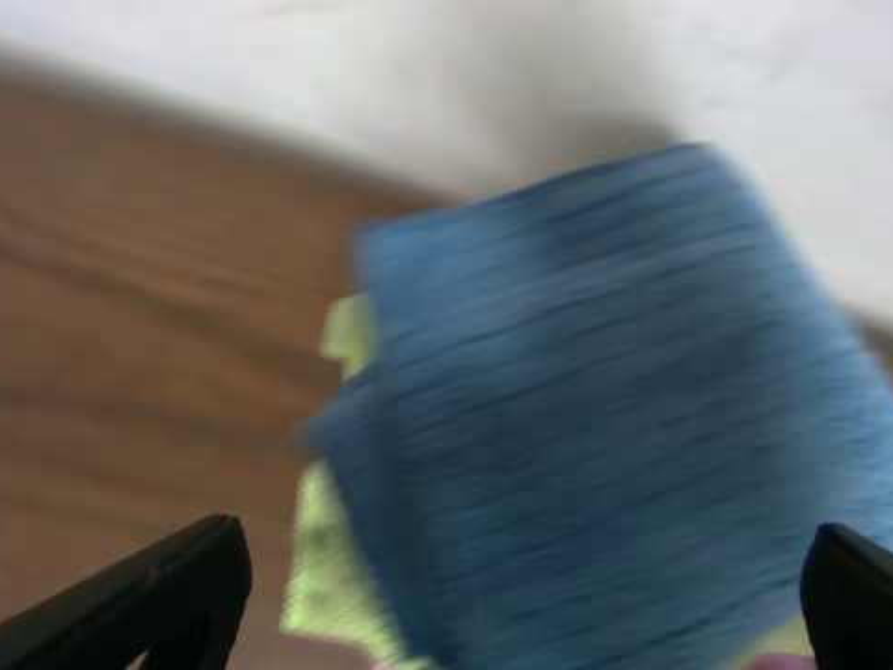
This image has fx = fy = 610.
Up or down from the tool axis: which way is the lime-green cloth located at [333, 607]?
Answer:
Down
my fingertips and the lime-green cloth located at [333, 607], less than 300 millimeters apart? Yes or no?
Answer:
Yes
